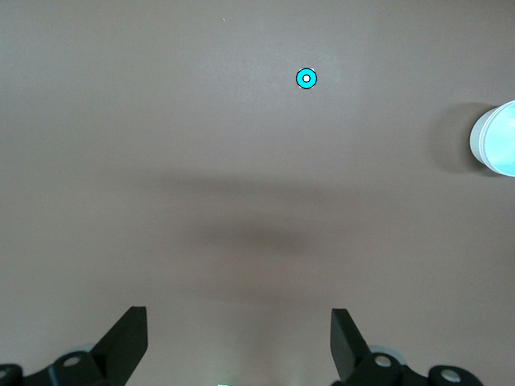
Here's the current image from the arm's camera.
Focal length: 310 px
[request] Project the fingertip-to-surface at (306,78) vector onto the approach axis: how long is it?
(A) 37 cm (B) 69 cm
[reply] A
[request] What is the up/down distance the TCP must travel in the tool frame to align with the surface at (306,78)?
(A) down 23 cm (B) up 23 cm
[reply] B
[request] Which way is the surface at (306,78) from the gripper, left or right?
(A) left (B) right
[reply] B
